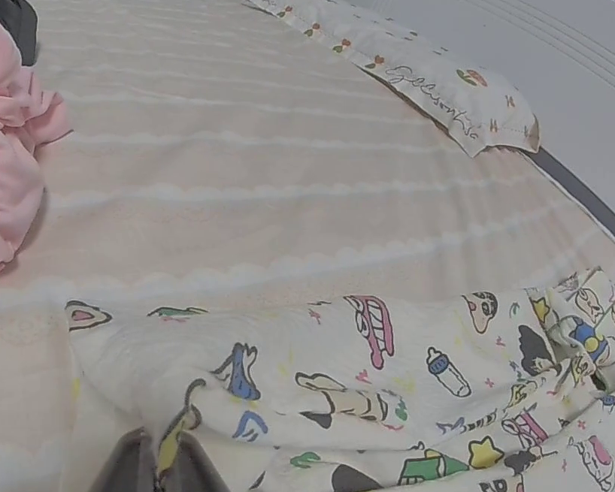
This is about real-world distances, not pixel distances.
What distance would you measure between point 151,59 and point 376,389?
450mm

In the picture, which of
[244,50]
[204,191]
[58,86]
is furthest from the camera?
[244,50]

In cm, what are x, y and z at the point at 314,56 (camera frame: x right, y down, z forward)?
(3.1, -36.3, 73.4)

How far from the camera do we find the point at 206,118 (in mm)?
362

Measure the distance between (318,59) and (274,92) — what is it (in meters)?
0.290

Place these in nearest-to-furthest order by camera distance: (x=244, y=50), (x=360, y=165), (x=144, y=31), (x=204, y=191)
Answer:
(x=204, y=191)
(x=360, y=165)
(x=144, y=31)
(x=244, y=50)

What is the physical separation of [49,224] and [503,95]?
0.843 metres

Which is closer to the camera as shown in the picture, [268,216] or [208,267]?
[208,267]

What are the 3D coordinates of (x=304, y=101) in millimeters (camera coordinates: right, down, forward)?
(2, -188, 507)

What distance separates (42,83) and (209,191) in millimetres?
215

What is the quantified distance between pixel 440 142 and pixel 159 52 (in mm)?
444

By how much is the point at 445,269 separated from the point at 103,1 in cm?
74.4

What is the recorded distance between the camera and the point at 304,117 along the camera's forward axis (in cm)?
46.6

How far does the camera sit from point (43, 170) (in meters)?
0.213

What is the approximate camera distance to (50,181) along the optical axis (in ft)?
0.687

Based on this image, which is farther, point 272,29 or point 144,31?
point 272,29

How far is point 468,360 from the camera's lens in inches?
9.76

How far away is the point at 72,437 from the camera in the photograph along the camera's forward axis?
0.382 ft

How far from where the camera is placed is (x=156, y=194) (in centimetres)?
24.7

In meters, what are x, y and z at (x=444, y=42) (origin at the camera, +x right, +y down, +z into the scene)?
(0.405, -0.536, 1.030)

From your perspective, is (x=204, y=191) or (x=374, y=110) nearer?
(x=204, y=191)

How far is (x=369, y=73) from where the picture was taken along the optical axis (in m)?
0.769

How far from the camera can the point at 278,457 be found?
0.138m
